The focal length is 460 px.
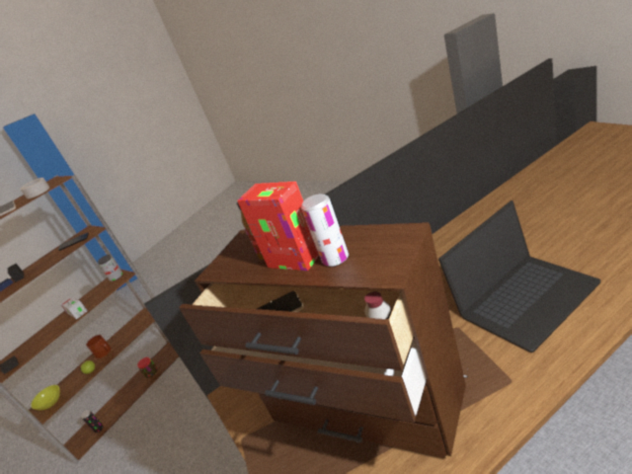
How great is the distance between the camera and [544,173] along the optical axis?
1.81 metres

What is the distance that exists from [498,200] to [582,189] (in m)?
0.28

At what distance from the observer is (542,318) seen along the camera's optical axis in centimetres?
120.9

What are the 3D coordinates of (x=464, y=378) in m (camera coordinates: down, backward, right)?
(0.355, -1.145, 0.372)

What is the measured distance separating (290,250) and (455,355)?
475 mm

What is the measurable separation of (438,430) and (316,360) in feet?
0.95

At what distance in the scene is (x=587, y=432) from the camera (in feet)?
5.41

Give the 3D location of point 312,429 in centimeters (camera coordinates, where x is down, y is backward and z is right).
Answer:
(48.5, -115.4, -0.9)

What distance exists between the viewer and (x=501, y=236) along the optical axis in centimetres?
134.8

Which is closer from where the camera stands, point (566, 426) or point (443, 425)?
point (443, 425)

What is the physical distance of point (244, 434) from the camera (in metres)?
1.22

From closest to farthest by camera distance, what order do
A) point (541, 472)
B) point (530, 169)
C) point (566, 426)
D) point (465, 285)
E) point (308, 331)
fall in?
point (308, 331) < point (465, 285) < point (541, 472) < point (566, 426) < point (530, 169)

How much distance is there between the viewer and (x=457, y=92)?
204.7cm

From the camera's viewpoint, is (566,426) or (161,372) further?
(161,372)

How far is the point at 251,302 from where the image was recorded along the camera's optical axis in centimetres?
106.3

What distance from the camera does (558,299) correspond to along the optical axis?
1244 mm

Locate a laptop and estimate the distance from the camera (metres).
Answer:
(512, 283), 1.348 metres

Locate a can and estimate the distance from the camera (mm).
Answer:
(325, 229), 824 mm

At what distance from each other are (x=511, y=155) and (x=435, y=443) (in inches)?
59.87

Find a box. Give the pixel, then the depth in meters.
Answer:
(279,225), 0.845 meters
